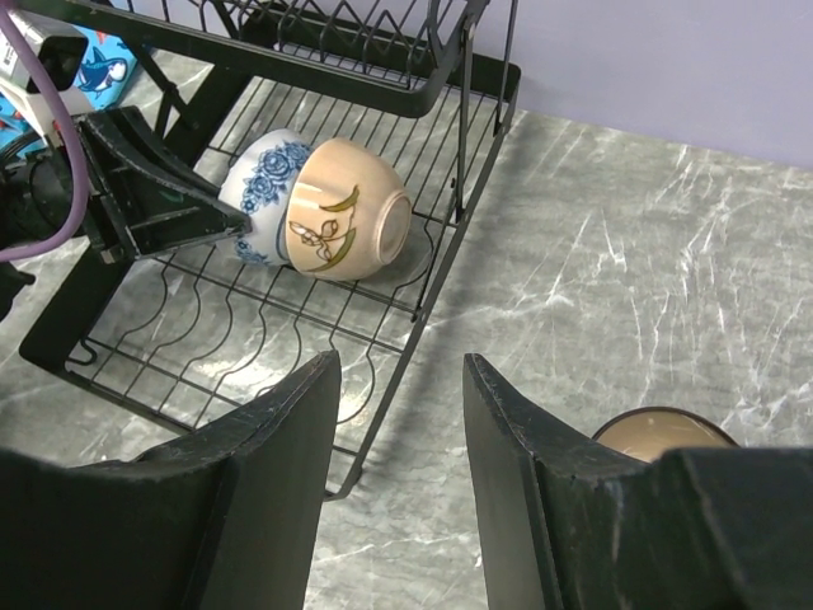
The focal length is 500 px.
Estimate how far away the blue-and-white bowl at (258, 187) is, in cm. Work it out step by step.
Physical size ~ 10.3 cm
Edge pixels: (247, 262), (275, 131)
Size in pixels = sqrt((275 - 247)**2 + (262 - 131)**2) = 134 px
Distance = focal length * physical size / size in pixels = 500 * 10.3 / 134 = 38.4 cm
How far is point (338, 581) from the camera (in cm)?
38.4
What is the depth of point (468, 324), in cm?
44.6
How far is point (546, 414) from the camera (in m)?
0.10
